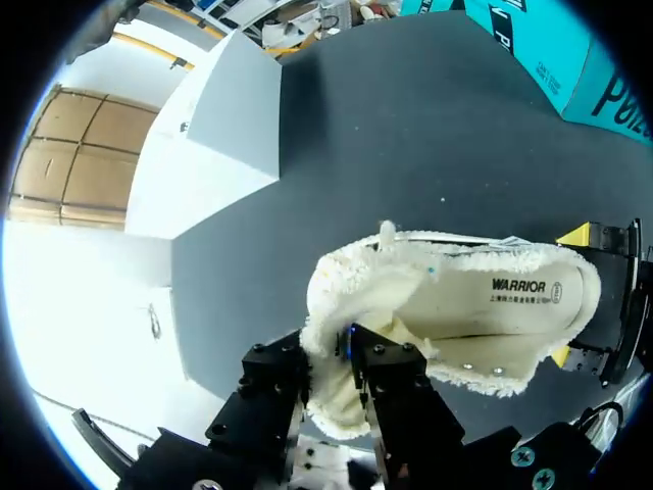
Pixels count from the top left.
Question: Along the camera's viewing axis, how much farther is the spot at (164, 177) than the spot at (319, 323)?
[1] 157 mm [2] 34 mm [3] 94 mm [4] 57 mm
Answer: 3

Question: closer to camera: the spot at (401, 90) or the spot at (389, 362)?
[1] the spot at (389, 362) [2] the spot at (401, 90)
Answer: 1

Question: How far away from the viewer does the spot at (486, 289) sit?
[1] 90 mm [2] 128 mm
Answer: 2

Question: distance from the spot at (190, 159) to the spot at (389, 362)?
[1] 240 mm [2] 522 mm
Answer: 1

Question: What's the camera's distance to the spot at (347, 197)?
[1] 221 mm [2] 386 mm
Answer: 1

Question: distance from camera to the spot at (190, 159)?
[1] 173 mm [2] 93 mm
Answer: 1

